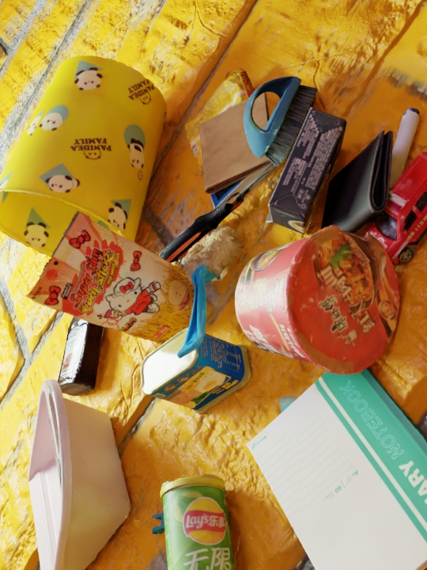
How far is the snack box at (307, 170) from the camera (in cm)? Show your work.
Opposite edges: (329, 114), (282, 226)
Actual size parallel to the image plane ≈ 13.4 cm
Size in pixels = sqrt((329 - 282)^2 + (226 - 114)^2) = 121 px
Focal length ≈ 730 px
Distance from the camera = focal length * actual size / size in pixels = 730 * 13.4 / 121 = 80.8 cm
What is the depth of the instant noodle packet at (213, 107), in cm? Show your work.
Opposite edges: (246, 71), (192, 154)
Actual size parallel to the image plane ≈ 13.6 cm
Size in pixels = sqrt((246 - 192)^2 + (154 - 71)^2) = 99 px
Distance from the camera = focal length * actual size / size in pixels = 730 * 13.6 / 99 = 100.3 cm
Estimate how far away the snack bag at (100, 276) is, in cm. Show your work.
Opposite edges: (53, 252), (185, 327)
Actual size parallel to the image plane ≈ 19.0 cm
Size in pixels = sqrt((185 - 53)^2 + (327 - 252)^2) = 152 px
Distance from the camera = focal length * actual size / size in pixels = 730 * 19.0 / 152 = 91.2 cm
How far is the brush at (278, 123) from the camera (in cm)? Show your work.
Opposite edges: (295, 77), (255, 155)
Actual size parallel to the image plane ≈ 10.5 cm
Size in pixels = sqrt((295 - 255)^2 + (155 - 77)^2) = 88 px
Distance from the camera = focal length * actual size / size in pixels = 730 * 10.5 / 88 = 87.1 cm
